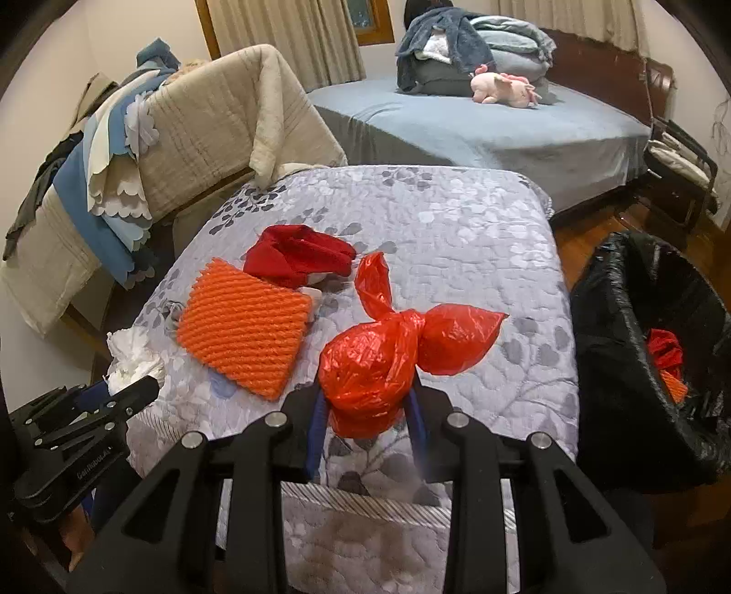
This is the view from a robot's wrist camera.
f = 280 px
Input: Checking: how far is the surface at column 399, row 291 from the surface at column 331, row 335? Measure in cm. Return JSON.
Output: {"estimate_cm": 8}
Input: Depth to the light bag at column 370, row 365, please. Measure in cm. Return JSON.
Output: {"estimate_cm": 10}
Input: Could you work out the distance between the surface at column 414, row 177 and the light bag at column 370, row 365? Measure in cm. Return JSON.
Output: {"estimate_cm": 40}
Input: Camera-to-surface at column 399, row 291 range? Measure in cm. Return JSON.
Output: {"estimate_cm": 28}
Input: depth from camera for the surface at column 331, row 335
Measure in cm. Return JSON.
Output: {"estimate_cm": 26}
